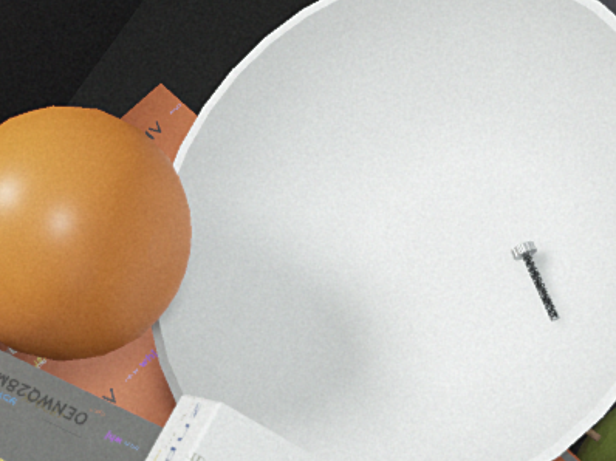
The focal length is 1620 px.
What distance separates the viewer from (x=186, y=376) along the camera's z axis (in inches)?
18.52

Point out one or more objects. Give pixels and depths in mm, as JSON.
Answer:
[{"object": "bowl", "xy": [418, 220], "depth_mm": 498}, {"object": "bolt", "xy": [534, 274], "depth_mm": 468}]

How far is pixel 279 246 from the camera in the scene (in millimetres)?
506

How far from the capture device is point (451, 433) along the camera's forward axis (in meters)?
0.463

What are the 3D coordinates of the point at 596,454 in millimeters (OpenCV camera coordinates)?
(92, 72, 525)

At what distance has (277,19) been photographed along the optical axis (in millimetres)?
734

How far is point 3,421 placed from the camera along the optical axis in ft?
1.407

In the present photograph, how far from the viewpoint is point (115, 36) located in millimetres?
731

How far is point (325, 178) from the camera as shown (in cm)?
51.0

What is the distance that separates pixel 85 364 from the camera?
0.527 m
